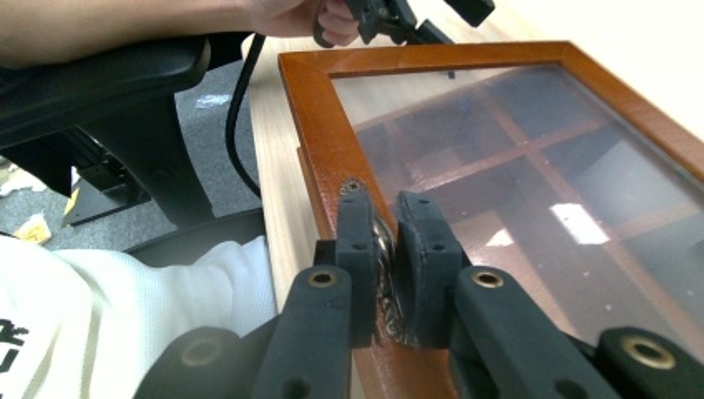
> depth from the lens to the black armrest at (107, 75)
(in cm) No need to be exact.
around 32 centimetres
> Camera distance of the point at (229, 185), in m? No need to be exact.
around 1.30 metres
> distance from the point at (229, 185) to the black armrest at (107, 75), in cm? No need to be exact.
around 100 centimetres
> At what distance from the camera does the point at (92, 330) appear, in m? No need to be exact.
around 0.26 metres
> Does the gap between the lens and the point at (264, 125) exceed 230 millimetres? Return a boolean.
true
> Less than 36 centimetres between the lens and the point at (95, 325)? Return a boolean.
true
